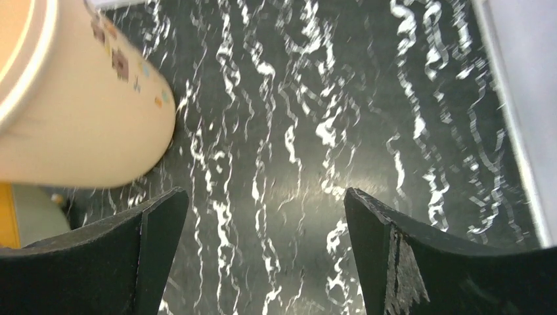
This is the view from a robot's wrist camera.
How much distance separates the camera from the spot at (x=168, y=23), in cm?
Roughly 49 centimeters

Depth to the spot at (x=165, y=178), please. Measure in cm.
Roughly 43 centimeters

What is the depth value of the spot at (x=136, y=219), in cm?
Roughly 10 centimeters

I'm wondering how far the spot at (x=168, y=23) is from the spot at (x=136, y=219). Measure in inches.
Roughly 19 inches

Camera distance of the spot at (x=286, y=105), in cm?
Roughly 42 centimeters

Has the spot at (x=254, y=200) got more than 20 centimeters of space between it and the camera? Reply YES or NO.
YES

